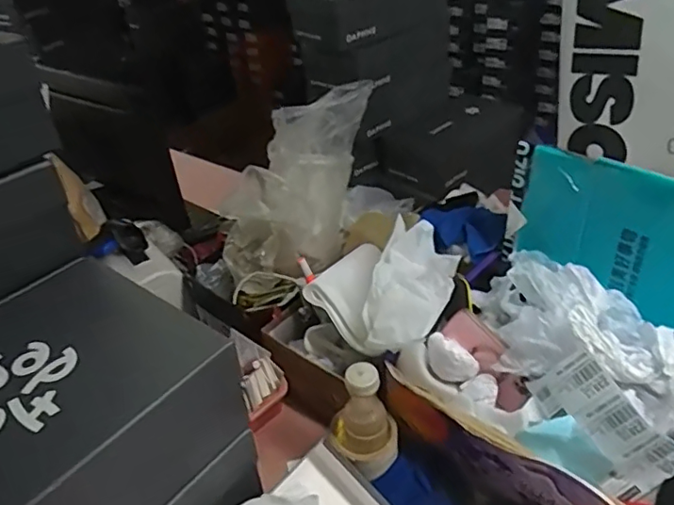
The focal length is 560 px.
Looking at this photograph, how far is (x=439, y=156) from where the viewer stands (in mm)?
1296

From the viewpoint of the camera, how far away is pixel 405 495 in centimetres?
72.2

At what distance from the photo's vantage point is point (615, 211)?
739mm

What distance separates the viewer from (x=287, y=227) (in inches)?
34.14

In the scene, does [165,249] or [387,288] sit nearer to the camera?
[387,288]

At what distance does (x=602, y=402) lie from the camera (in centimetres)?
59.6

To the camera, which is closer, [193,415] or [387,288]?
[193,415]

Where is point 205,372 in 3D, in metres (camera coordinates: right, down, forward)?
(-0.115, 0.106, 0.492)

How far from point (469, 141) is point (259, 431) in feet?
2.68

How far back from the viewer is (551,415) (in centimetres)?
64.9

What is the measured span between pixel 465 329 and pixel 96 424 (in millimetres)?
490

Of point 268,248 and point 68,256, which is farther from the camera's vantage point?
point 268,248

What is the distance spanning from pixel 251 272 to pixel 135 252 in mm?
204

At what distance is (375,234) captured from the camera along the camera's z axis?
3.570 feet

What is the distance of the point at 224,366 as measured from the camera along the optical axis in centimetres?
50.9

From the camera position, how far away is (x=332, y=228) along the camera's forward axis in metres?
0.98

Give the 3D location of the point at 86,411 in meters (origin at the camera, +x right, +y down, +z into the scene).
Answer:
(-0.201, 0.127, 0.447)

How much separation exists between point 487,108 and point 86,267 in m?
1.03

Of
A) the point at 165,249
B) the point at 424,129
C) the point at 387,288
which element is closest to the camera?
the point at 387,288

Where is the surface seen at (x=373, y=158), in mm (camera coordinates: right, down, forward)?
(81, -207, 1242)

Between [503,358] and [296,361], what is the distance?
0.964 ft

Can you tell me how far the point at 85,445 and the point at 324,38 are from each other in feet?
3.05

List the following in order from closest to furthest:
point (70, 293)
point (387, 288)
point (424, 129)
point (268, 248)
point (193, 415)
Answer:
point (193, 415) < point (70, 293) < point (387, 288) < point (268, 248) < point (424, 129)
